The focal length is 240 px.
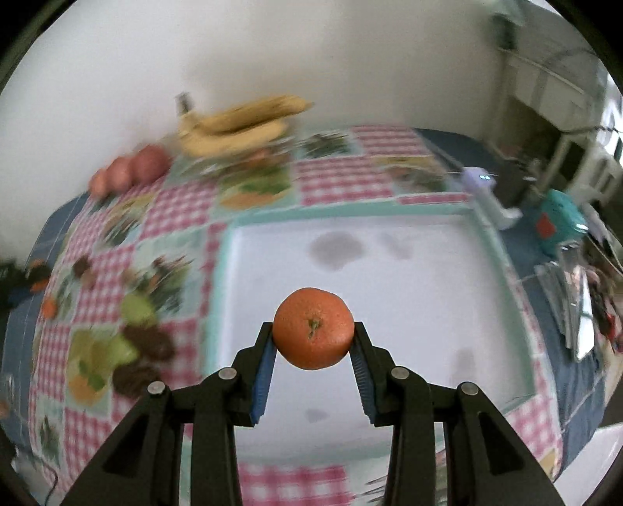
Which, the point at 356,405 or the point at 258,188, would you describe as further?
the point at 258,188

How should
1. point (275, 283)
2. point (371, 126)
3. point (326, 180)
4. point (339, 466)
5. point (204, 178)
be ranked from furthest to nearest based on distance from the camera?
point (371, 126)
point (204, 178)
point (326, 180)
point (275, 283)
point (339, 466)

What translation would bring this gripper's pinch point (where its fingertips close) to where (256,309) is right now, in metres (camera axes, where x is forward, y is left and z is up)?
(0.090, 0.053, -0.003)

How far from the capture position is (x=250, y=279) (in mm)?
237

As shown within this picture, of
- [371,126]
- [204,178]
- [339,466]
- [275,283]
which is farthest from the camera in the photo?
[371,126]

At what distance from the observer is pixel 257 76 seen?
0.327 metres

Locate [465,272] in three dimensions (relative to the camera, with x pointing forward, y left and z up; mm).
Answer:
(227, -174, -5)

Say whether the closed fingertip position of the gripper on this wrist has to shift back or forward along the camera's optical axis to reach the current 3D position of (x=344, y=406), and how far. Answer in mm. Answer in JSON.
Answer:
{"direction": "forward", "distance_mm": 41}

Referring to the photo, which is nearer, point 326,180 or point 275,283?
point 275,283

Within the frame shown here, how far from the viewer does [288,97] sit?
292mm

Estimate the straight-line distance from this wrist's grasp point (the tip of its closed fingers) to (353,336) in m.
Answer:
0.030

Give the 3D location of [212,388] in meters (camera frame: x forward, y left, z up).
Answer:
(0.068, 0.033, -0.041)

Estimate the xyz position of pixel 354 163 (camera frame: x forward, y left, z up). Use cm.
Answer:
(34.7, -6.9, 16.4)

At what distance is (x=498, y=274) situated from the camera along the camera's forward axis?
0.664 ft

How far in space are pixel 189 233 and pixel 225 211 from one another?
55 millimetres

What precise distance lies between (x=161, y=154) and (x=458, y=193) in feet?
1.687

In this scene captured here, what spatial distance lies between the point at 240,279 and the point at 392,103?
45.0cm

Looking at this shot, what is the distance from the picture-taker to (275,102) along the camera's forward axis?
29.1 cm

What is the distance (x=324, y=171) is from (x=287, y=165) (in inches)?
2.43

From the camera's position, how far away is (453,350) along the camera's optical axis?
18.5 cm

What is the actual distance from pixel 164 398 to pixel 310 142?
42.8 centimetres

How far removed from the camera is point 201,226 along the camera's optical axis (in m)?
0.282

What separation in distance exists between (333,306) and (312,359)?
0.026 meters

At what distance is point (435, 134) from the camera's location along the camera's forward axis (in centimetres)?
41.7

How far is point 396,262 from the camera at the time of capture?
0.784 feet

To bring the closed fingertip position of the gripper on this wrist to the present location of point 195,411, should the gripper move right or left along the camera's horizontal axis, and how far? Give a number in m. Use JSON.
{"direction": "left", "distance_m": 0.036}

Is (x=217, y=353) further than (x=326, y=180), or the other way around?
(x=326, y=180)
